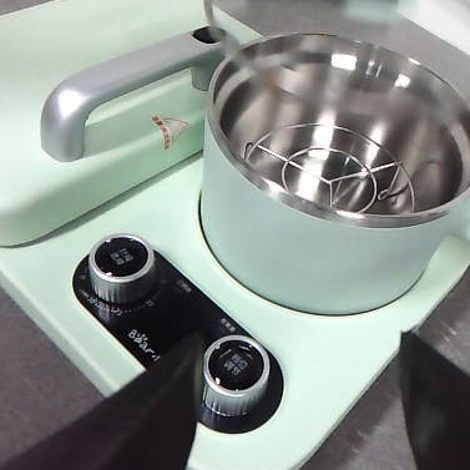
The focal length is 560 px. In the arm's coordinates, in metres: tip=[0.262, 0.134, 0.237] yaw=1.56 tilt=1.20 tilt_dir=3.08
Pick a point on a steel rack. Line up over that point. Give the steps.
Steel rack: pixel (334, 176)
Going straight down, the gripper lands: below the image
Error right in the image ≈ 0.039 m
Error up in the image ≈ 0.213 m
Image right, in the arm's axes = (cos(yaw), sin(yaw)) = (cos(1.56), sin(1.56)) = (0.011, 1.000)
Image up, in the arm's axes = (-sin(yaw), cos(yaw)) = (-1.000, 0.011)
Move = error right · image right + error up · image up = 0.039 · (0.011, 1.000) + 0.213 · (-1.000, 0.011) = (-0.213, 0.041) m
Target = tip + move = (0.262, 0.134) + (-0.213, 0.041) = (0.049, 0.175) m
Length of the move = √((-0.213)² + 0.041²) = 0.217 m
Lined up to begin with (within 0.02 m)? 0.217 ≥ 0.02, so no
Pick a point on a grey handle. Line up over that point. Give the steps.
Grey handle: pixel (110, 95)
Going straight down, the gripper lands: below the image
Error right in the image ≈ -0.097 m
Error up in the image ≈ 0.201 m
Image right, in the arm's axes = (cos(yaw), sin(yaw)) = (cos(1.56), sin(1.56)) = (0.011, 1.000)
Image up, in the arm's axes = (-sin(yaw), cos(yaw)) = (-1.000, 0.011)
Move = error right · image right + error up · image up = -0.097 · (0.011, 1.000) + 0.201 · (-1.000, 0.011) = (-0.202, -0.095) m
Target = tip + move = (0.262, 0.134) + (-0.202, -0.095) = (0.060, 0.039) m
Length of the move = √((-0.202)² + (-0.095)²) = 0.223 m
Lined up to begin with (within 0.02 m)? 0.223 ≥ 0.02, so no
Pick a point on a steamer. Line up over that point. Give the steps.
Steamer: pixel (328, 232)
Going straight down, the gripper lands: below the image
Error right in the image ≈ 0.025 m
Error up in the image ≈ 0.122 m
Image right, in the arm's axes = (cos(yaw), sin(yaw)) = (cos(1.56), sin(1.56)) = (0.011, 1.000)
Image up, in the arm's axes = (-sin(yaw), cos(yaw)) = (-1.000, 0.011)
Move = error right · image right + error up · image up = 0.025 · (0.011, 1.000) + 0.122 · (-1.000, 0.011) = (-0.122, 0.026) m
Target = tip + move = (0.262, 0.134) + (-0.122, 0.026) = (0.140, 0.160) m
Length of the move = √((-0.122)² + 0.026²) = 0.125 m
Lined up to begin with (within 0.02 m)? 0.125 ≥ 0.02, so no
